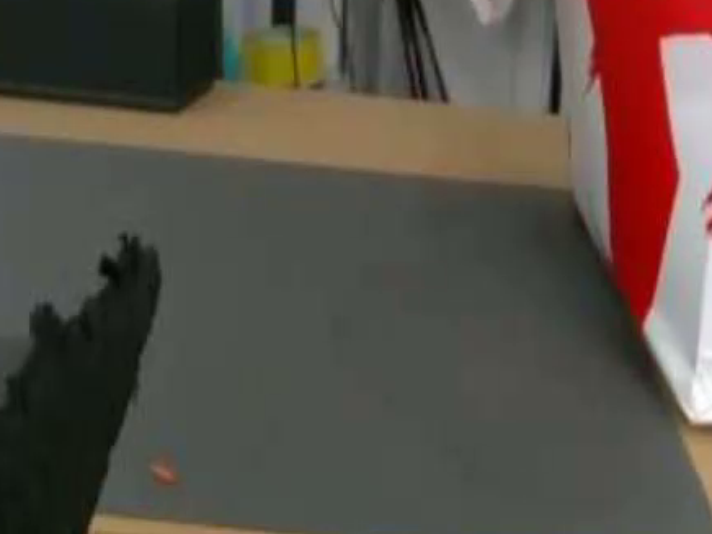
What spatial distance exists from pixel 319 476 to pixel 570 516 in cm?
10.3

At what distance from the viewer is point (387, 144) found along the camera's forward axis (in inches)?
28.44

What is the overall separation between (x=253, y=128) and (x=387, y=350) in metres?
0.376

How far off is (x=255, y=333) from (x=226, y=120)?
37.3 cm

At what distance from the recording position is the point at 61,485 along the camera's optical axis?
10.1 centimetres

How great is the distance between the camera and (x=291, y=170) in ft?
2.096

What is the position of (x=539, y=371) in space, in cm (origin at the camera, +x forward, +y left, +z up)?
(39.8, -9.4, -4.0)

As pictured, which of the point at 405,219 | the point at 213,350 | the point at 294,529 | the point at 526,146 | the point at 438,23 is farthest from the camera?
the point at 438,23

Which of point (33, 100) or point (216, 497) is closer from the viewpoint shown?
point (216, 497)

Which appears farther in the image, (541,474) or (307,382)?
(307,382)

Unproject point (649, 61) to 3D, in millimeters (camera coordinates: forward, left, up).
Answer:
(350, -133, 70)

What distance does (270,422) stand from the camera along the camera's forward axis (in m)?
0.360

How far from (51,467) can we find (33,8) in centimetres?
73.9

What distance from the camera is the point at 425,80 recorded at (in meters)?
2.835

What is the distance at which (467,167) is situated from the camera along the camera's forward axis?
676 millimetres

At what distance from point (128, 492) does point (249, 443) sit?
2.05 inches

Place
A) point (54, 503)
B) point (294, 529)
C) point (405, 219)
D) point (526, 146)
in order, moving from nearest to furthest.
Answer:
point (54, 503), point (294, 529), point (405, 219), point (526, 146)

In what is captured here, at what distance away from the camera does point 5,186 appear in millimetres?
582

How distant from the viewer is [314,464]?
1.104ft

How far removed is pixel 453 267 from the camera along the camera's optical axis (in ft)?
1.646

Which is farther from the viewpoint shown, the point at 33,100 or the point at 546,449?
the point at 33,100

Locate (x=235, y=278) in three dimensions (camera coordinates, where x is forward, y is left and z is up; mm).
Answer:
(480, 70, -5)

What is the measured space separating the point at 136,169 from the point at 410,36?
2184 mm
